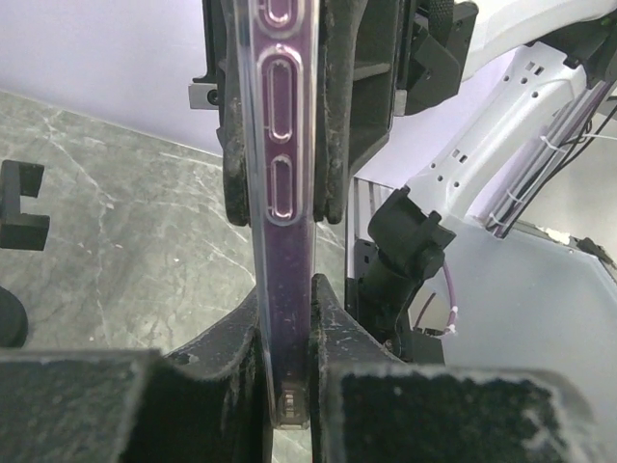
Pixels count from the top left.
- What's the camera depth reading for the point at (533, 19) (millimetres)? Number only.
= 300
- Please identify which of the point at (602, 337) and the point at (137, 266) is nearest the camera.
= point at (137, 266)
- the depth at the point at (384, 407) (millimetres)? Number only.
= 32
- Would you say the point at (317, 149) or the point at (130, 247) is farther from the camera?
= point at (130, 247)
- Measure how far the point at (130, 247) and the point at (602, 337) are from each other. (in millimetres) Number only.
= 691
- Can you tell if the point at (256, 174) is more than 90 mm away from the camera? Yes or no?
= No
